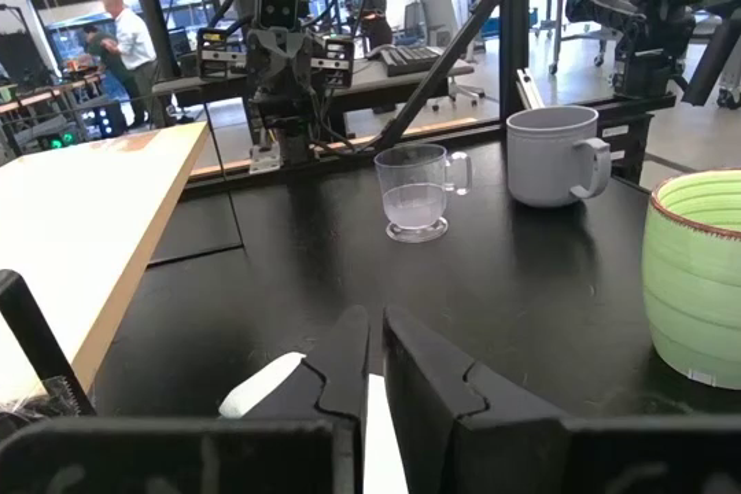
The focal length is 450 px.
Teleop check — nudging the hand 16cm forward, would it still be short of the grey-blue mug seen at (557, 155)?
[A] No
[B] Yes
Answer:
B
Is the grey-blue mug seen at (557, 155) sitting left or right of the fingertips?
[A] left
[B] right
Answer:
B
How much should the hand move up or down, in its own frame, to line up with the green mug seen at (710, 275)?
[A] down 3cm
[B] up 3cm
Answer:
A
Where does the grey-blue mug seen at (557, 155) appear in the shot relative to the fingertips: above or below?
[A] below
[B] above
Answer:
B
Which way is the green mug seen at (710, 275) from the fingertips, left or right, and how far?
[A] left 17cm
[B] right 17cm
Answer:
B
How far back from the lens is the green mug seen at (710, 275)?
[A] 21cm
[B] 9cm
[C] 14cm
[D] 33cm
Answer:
A
